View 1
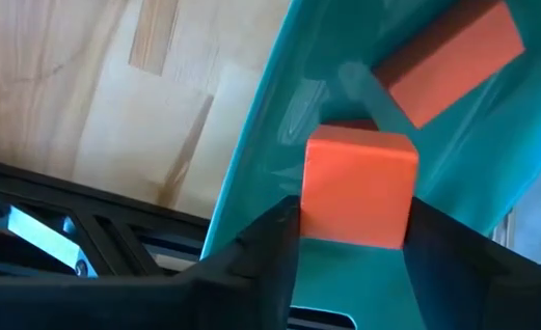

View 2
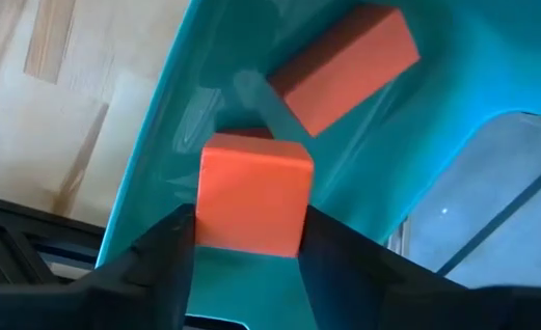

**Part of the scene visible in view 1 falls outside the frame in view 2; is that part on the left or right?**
left

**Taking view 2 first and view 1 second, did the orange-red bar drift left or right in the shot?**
right

